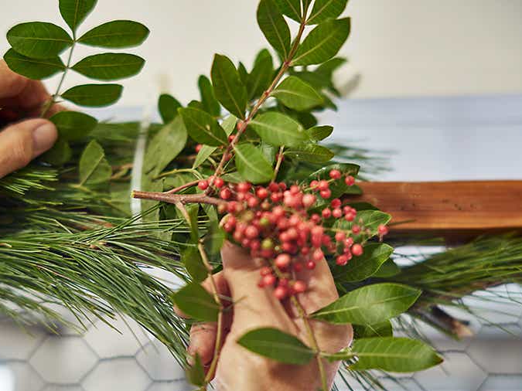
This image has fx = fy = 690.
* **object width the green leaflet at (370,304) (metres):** 0.02
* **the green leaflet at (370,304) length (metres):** 0.06
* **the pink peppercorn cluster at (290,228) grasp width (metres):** 0.06
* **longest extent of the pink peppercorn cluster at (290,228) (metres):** 0.10
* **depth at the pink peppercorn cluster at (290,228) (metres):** 0.34
